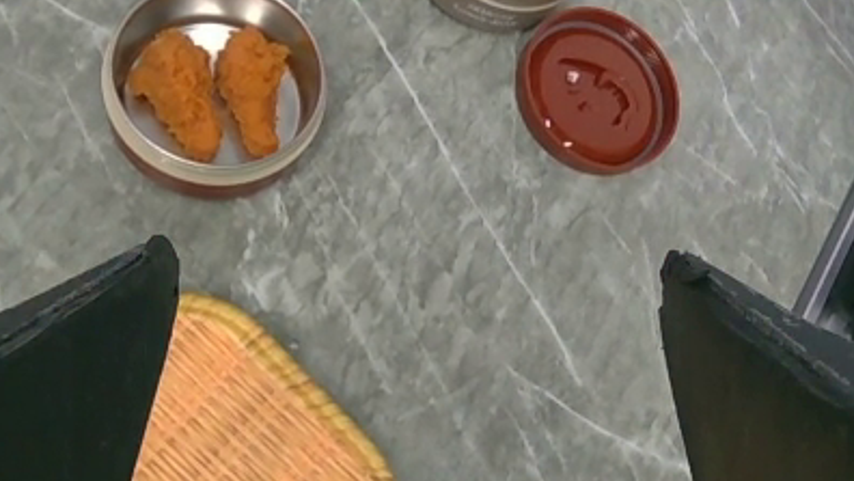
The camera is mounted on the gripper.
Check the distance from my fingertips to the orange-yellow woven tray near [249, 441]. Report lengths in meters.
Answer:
Approx. 0.319 m
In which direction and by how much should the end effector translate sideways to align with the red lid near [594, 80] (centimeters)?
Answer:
Right 10.0 cm
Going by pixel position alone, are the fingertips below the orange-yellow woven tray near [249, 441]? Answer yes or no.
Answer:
No
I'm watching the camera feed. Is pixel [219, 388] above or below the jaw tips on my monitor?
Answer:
Below
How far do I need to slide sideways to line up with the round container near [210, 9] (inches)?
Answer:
Left 5.2 in
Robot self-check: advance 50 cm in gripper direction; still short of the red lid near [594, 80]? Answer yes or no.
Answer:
No
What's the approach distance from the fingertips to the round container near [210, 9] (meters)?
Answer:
Approx. 0.282 m
